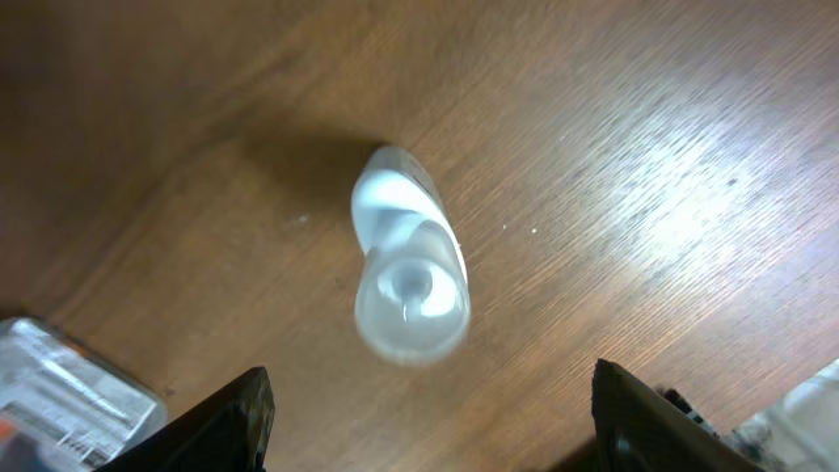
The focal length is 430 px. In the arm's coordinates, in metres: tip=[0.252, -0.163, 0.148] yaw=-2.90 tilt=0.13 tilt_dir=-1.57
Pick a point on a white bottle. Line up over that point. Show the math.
White bottle: pixel (412, 299)
Where the gripper would land: (411, 301)
Offset right in the image ~ 0.000 m
Offset up in the image ~ 0.001 m
Image right, in the arm's axes = (cos(yaw), sin(yaw)) = (cos(-2.90), sin(-2.90)) = (-0.971, -0.239)
Image up, in the arm's axes = (-sin(yaw), cos(yaw)) = (0.239, -0.971)
Move = offset right * image right + offset up * image up = 0.000 * (-0.971, -0.239) + 0.001 * (0.239, -0.971) = (0.000, -0.001) m
Goal = tip + move = (0.252, -0.163) + (0.000, -0.001) = (0.252, -0.164) m
Distance to move = sqrt(0.000**2 + (-0.001)**2) = 0.001 m
Lined up already (within 0.02 m)? 0.001 < 0.02, so yes
